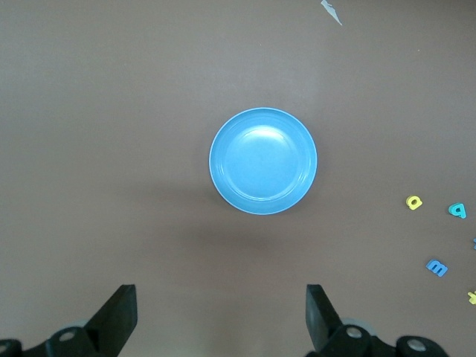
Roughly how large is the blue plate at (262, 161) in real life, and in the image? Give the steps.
True span ≈ 19.8 cm
Opposite edges: (208, 161), (317, 161)
Span in the image = 317 − 208 = 109 px
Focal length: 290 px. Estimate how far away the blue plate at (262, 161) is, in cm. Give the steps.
Distance from the camera = focal length × true span / span in the image = 290 × 19.8 / 109 = 52.7 cm
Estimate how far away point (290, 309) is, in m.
0.599
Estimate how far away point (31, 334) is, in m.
0.607
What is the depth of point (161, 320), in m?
0.605
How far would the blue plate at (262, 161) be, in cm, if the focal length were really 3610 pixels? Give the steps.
Distance from the camera = focal length × true span / span in the image = 3610 × 19.8 / 109 = 655.8 cm
